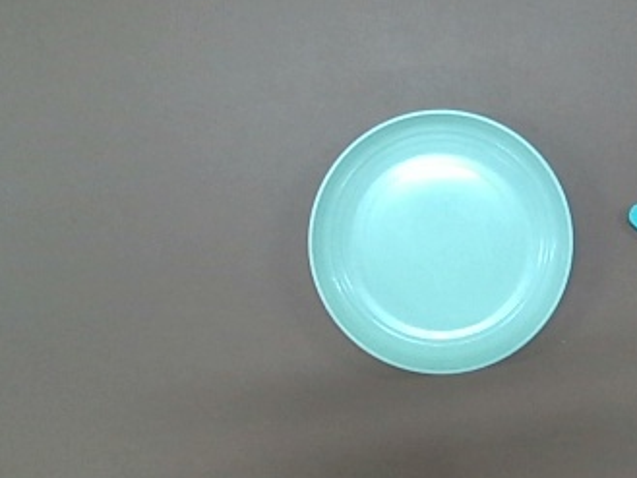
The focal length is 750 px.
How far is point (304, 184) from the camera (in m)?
0.58
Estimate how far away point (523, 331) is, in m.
0.57
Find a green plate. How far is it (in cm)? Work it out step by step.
Pixel: (438, 239)
Edges: (308, 242), (574, 242)
Size in pixels = 574 - 308 = 266 px
Real size ≈ 19.8 cm
Distance = focal length · real size / size in pixels = 750 · 19.8 / 266 = 55.8 cm
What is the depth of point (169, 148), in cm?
57.7
